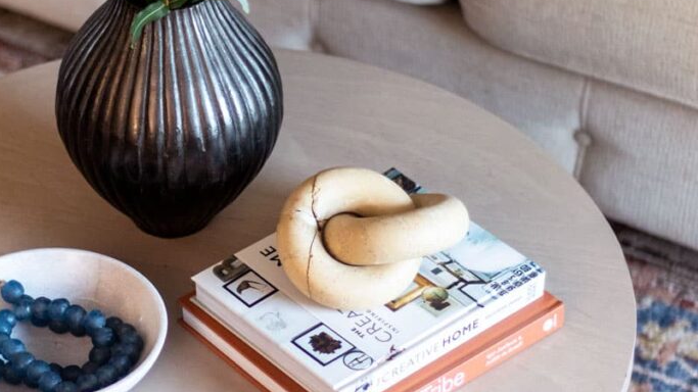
The white book cover at pixel (x=378, y=330) lies at a distance from the blue glass bead necklace at pixel (x=58, y=321) of about 0.3m.
The camera sees point (x=313, y=292) at a depth of 1.5m.
From where the picture was taken, the cream knot sculpture at pixel (x=361, y=237) is about 1.5m away.
distance from the white ceramic bowl at pixel (x=43, y=342) to the cream knot sculpture at pixel (x=361, y=237) is roughly 0.3m
From the lens, the white book cover at pixel (x=378, y=330) is about 1.5m away.
Along the camera's viewing axis, the dark ribbed vase at pixel (x=170, y=112) is 1.5m out.
